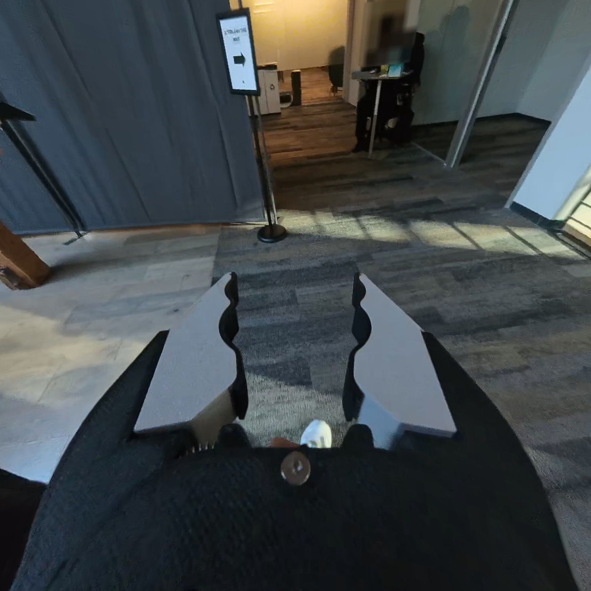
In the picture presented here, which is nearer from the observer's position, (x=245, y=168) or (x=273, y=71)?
(x=245, y=168)

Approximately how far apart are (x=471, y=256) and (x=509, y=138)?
2.867m

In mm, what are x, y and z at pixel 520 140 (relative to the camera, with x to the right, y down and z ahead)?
(2883, -1994, 3183)

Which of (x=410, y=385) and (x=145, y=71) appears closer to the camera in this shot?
(x=410, y=385)

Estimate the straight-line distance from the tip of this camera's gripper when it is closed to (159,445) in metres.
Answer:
0.112

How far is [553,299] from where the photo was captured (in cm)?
140.4

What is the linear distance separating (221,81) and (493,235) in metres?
2.111

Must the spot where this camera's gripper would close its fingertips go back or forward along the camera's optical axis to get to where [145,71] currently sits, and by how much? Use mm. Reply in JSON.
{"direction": "forward", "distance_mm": 1297}

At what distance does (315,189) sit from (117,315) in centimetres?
211.1

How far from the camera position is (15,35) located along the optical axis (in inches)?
54.76

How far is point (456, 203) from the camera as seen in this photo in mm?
2215

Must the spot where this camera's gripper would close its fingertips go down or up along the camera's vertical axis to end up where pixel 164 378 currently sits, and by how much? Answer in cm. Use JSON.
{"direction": "down", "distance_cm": 3.9}

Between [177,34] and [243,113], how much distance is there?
0.461 m

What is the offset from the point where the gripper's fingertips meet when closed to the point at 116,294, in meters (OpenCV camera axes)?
(-1.215, 0.005, 1.527)

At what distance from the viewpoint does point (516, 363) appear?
3.830ft

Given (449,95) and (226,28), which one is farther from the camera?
(449,95)

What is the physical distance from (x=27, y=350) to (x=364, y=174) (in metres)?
3.164

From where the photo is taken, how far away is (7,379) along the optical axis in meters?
1.277

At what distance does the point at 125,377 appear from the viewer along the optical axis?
0.072 m

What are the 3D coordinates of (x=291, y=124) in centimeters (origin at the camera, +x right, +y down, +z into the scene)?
(-7.7, -319.4, 462.3)

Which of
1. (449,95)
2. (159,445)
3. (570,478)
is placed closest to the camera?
(159,445)

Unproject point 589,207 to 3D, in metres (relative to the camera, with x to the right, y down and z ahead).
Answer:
(1.976, -0.588, 1.664)

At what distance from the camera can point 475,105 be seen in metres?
2.359

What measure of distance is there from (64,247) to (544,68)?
622.1cm

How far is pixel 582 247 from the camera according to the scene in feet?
5.540

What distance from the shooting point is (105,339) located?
1.416 metres

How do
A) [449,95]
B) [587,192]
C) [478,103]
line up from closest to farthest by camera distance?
[587,192] < [478,103] < [449,95]
